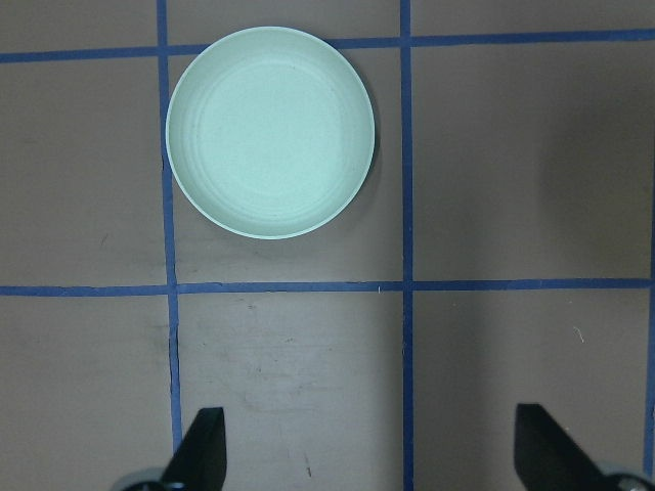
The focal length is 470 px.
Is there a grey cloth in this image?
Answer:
no
From the fingertips, how would one move along the gripper's axes to arrive at the empty mint-green plate at (269, 130), in cm?
Answer:
left by 7.3 centimetres, then up by 14.0 centimetres, then forward by 32.5 centimetres
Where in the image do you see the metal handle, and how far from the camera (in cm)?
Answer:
I can't answer that: there isn't a metal handle in the photo.
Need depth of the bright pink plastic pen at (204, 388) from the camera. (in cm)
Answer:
The camera can't see the bright pink plastic pen from here.
